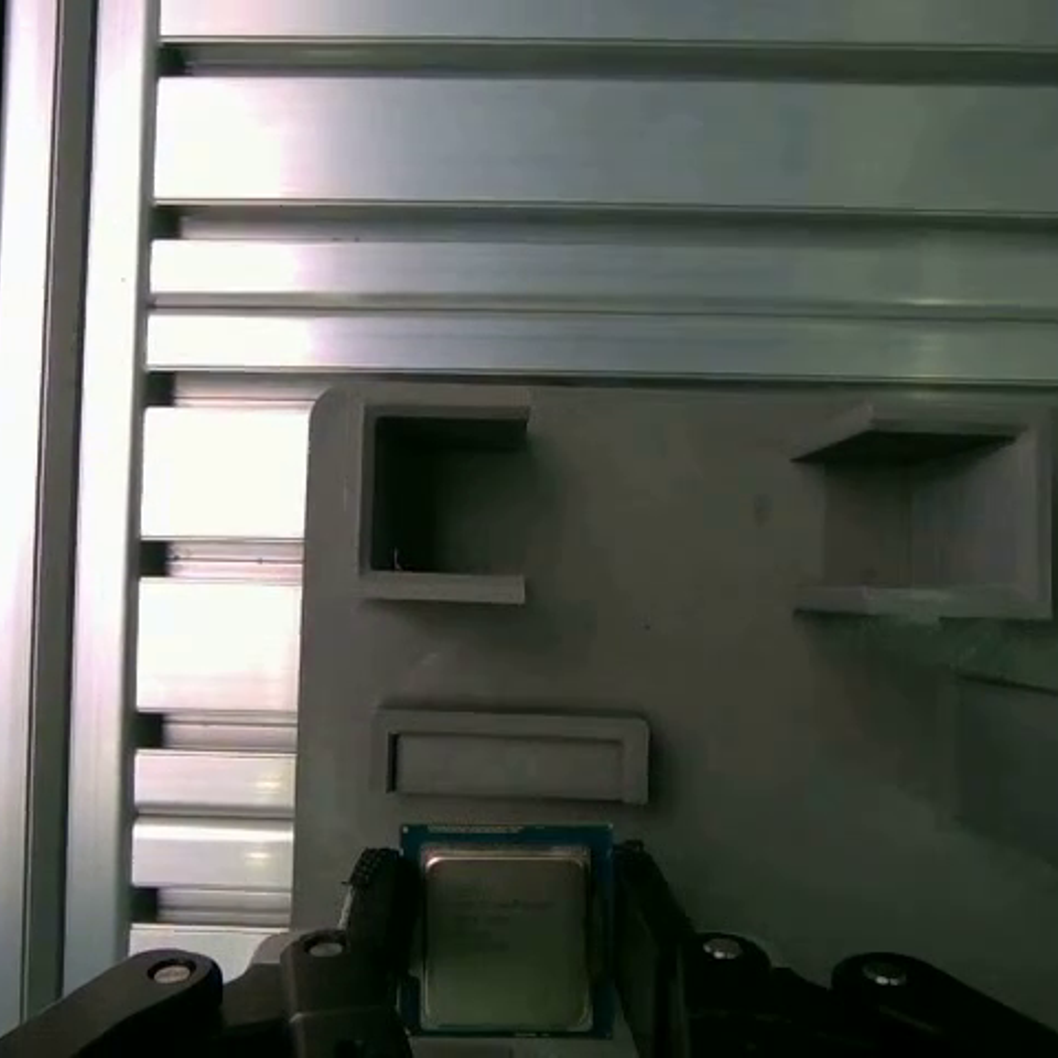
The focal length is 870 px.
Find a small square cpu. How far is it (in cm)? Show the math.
Position in the image: (512, 935)
Opposite edges: (419, 931), (607, 931)
Apparent span = 607 − 419 = 188 px
True span ≈ 3.1 cm
Distance = focal length × true span ÷ apparent span = 870 × 3.1 ÷ 188 = 14.3 cm
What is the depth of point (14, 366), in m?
0.204
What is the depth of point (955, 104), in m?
0.203
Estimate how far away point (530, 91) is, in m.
0.205
